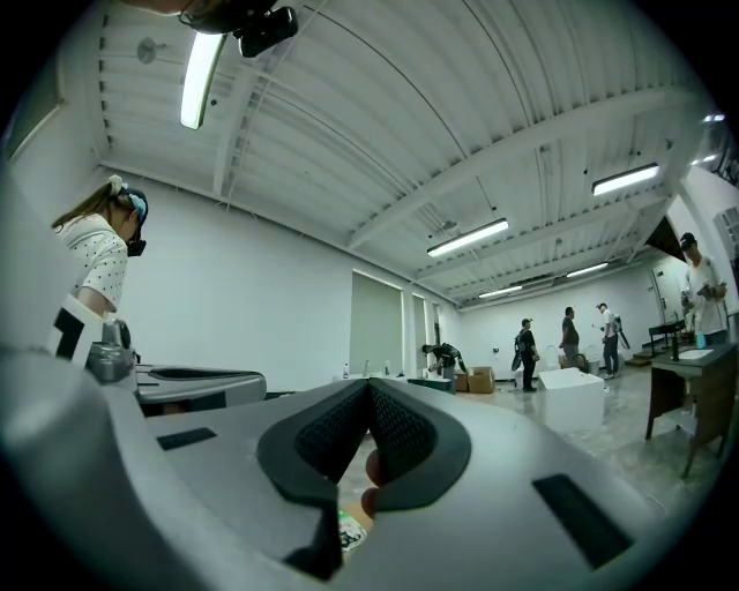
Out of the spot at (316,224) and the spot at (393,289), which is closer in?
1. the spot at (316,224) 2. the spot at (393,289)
1
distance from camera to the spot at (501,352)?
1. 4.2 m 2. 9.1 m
1
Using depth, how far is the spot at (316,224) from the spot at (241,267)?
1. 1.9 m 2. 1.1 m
2
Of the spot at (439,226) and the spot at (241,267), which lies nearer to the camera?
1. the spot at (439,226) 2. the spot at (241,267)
2
